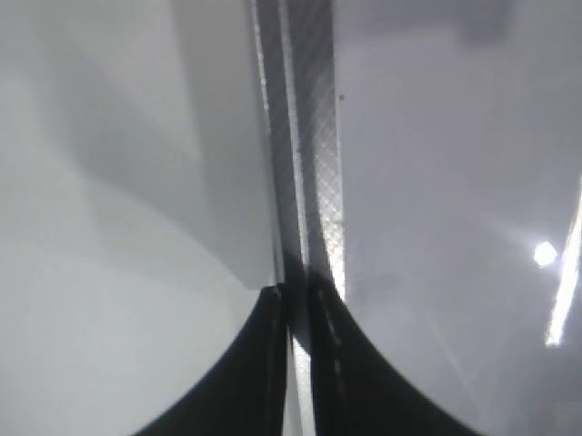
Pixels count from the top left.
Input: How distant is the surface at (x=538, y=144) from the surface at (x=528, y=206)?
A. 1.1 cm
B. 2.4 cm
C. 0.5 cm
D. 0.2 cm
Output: B
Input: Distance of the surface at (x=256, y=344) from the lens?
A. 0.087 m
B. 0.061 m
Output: A
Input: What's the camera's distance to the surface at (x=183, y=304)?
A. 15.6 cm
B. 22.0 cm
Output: A
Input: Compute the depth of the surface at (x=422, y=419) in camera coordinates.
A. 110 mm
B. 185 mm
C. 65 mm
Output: C
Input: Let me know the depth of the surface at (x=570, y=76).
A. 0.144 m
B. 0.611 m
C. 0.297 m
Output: A
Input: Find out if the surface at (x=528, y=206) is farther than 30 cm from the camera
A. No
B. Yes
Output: A
